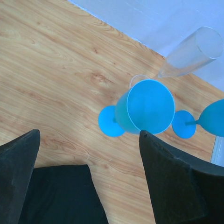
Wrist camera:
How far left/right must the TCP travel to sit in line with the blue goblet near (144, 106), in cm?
9.9cm right, more or less.

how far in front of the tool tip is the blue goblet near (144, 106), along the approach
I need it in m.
0.150m more.

